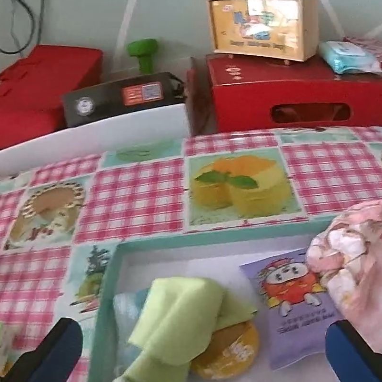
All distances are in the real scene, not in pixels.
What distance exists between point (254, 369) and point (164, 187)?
0.747 ft

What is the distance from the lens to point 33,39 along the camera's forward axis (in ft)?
2.050

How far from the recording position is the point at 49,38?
0.633 metres

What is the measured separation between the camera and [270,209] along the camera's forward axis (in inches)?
11.47

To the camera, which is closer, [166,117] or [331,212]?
[331,212]

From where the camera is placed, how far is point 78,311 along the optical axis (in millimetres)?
236

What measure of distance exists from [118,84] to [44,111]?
0.456 feet

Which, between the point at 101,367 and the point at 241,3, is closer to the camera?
the point at 101,367

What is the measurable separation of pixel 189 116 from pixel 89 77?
27.5cm

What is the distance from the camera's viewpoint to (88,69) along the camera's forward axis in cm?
56.0

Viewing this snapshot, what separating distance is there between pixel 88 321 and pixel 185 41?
2.137ft

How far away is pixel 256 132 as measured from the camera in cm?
40.7

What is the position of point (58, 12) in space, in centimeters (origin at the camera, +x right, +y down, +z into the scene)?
(-33.4, -47.0, 59.4)

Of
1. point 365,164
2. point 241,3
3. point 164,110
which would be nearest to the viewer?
point 365,164

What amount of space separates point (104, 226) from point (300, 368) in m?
0.244

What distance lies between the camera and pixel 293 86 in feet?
1.495

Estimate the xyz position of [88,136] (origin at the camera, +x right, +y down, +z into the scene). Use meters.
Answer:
(-0.171, -0.096, 0.468)

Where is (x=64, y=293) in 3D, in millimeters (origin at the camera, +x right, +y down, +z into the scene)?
(-125, 96, 255)

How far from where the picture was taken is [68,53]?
0.611m

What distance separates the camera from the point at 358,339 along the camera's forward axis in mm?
75

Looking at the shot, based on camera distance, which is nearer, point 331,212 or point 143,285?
point 143,285

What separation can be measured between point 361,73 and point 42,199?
594 mm

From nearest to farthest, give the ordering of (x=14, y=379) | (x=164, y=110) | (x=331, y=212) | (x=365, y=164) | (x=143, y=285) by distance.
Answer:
(x=14, y=379) → (x=143, y=285) → (x=331, y=212) → (x=365, y=164) → (x=164, y=110)
